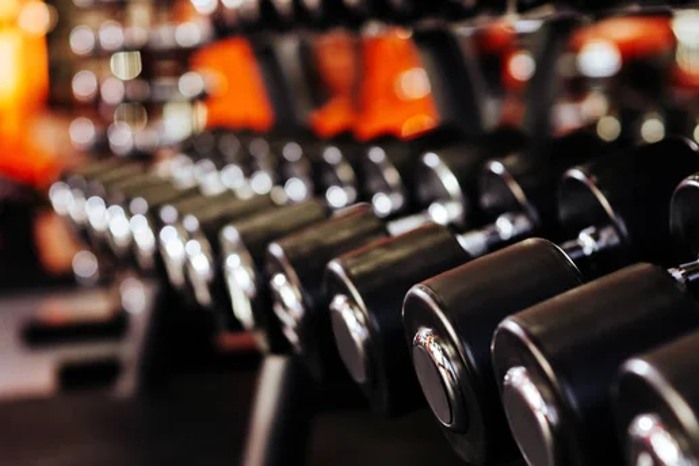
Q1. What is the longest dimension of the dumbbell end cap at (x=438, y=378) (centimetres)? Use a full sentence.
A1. Based on the photo, the length of the dumbbell end cap at (x=438, y=378) is estimated at 7.6 cm.

